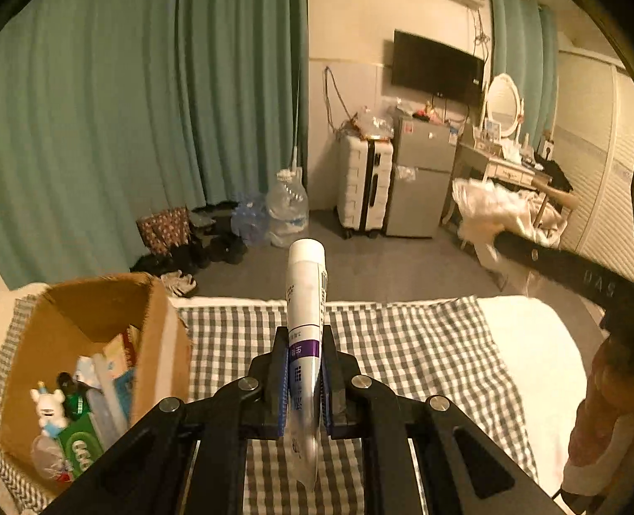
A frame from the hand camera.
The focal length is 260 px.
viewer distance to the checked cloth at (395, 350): 0.35 m
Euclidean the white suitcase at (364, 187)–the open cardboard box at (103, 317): 1.38 m
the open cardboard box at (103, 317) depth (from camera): 0.27 m
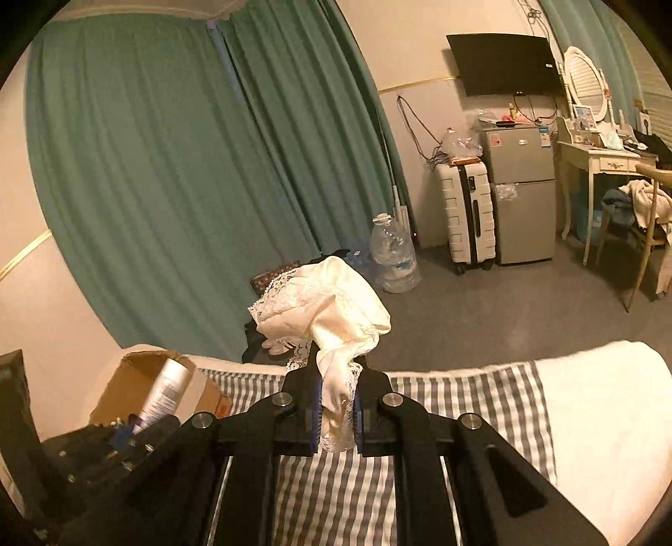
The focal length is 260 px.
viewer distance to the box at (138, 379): 0.41 m
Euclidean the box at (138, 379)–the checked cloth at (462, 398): 0.60 m
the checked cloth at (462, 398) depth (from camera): 0.27 m
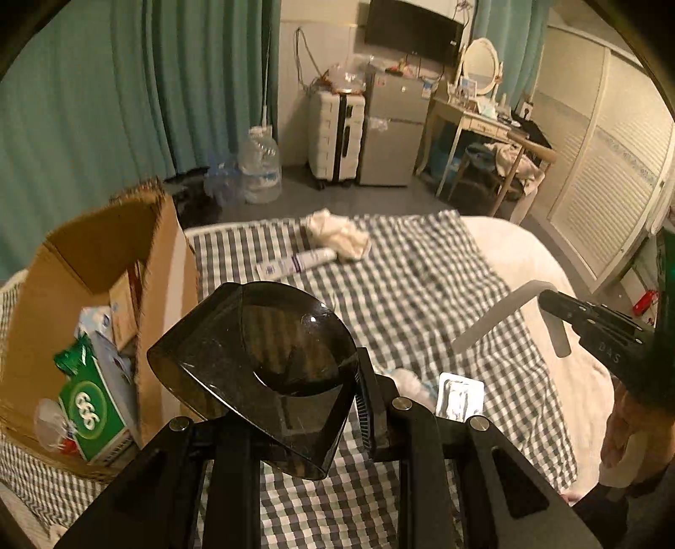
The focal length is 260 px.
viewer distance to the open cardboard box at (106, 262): 0.24 m
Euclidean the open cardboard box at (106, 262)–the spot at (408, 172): 1.67 m
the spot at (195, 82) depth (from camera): 1.05 m
